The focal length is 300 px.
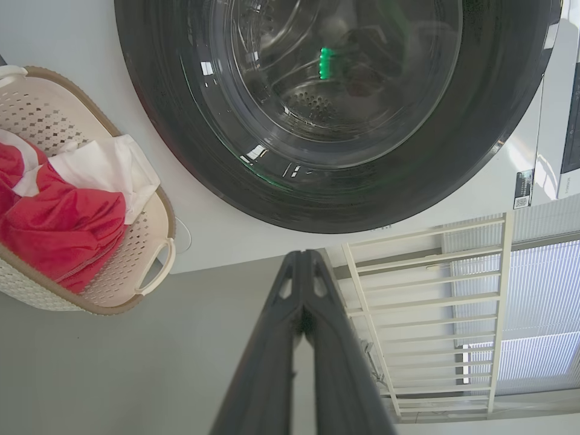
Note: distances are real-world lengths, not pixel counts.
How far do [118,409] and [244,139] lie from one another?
47.8 centimetres

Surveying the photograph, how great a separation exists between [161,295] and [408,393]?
2051mm

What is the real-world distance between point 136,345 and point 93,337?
8.7cm

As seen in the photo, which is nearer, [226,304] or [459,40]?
[459,40]

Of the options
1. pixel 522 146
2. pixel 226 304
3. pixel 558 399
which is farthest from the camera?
pixel 558 399

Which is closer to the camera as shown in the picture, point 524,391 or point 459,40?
point 459,40

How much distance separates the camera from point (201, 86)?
1.172 feet

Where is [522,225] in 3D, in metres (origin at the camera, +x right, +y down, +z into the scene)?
(1.179, 0.043, 1.413)

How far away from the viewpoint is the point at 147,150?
1.465 ft

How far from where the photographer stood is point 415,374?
1.921 meters

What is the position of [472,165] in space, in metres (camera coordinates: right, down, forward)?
(0.225, -0.065, 0.349)

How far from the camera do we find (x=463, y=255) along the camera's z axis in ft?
4.954

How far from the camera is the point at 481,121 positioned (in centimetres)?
32.5

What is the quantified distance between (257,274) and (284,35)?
2.672 feet

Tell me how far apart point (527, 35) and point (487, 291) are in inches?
66.38

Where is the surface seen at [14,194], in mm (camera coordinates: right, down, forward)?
(-327, -28, 348)

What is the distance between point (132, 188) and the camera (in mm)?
457

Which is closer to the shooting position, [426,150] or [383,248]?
[426,150]

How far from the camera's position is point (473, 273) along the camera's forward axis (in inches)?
61.11

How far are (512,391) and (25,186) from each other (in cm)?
287.8

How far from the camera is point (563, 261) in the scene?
4.864 feet

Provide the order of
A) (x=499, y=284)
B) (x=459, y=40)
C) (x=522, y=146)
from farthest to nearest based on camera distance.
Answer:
(x=499, y=284)
(x=522, y=146)
(x=459, y=40)

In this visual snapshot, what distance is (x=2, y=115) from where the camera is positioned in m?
0.352
